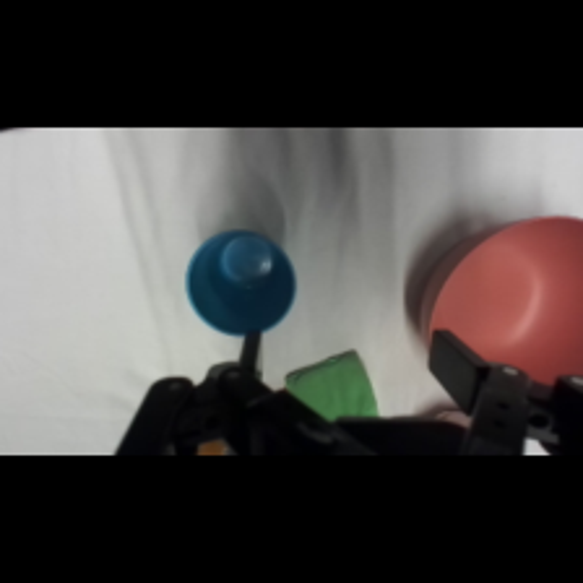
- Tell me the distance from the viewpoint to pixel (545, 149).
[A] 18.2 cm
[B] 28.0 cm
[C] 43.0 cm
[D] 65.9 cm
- B
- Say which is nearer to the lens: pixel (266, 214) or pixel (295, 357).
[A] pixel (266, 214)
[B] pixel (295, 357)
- A
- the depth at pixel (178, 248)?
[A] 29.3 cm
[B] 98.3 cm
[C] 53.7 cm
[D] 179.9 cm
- A
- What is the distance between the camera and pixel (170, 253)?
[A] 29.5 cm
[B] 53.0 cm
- A
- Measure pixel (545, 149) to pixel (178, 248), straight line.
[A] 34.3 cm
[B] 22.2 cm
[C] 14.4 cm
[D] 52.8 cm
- A
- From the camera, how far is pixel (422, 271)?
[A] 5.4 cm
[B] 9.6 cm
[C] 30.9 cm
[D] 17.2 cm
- C
